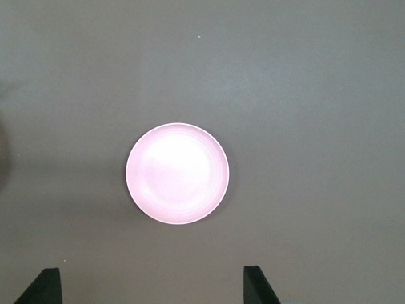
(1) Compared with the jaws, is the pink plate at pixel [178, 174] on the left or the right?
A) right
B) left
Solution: A
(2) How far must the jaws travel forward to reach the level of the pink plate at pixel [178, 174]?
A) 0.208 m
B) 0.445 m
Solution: B
